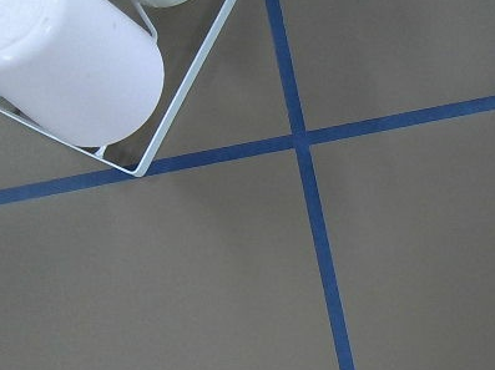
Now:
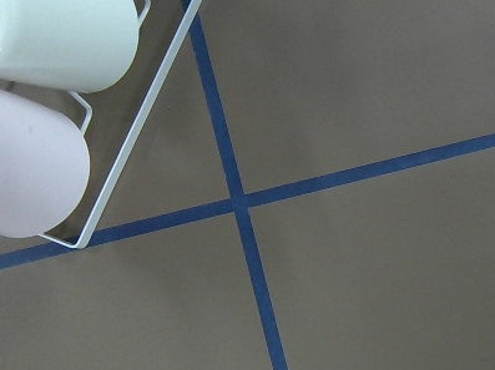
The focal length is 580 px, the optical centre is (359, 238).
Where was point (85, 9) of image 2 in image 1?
out of view
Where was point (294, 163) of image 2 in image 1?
[358, 102]
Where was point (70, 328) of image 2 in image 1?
[124, 257]
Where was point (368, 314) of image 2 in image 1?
[426, 260]
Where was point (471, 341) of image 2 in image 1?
out of view
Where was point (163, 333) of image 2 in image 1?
[218, 267]
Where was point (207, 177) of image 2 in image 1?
[269, 112]
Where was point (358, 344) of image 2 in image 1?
[415, 290]
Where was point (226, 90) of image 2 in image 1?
[292, 23]
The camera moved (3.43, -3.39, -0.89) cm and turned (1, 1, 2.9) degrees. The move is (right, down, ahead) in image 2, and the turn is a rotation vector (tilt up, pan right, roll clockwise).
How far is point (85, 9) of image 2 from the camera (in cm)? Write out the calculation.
Match in image 1: out of view, so can't triangulate
Depth ≈ 28.3 cm
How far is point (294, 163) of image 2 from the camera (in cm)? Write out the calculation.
Match in image 1: (358, 102)
Lens distortion: small
Corrected for the turn = (358, 102) rotated by (-1, -1, -2.9) degrees = (341, 113)
Shift in y = 113 − 163 = -50 px
Pixels from centre = 113 − 238 = -125 px
Depth = (focal length × move down − pixels from centre × move ahead) / shift = (580 × (-3.39) − (-125) × (-0.89)) / (-50) = (-1966.2 − 111.25) / (-50) = -2077.45 / (-50) = 41.5 cm
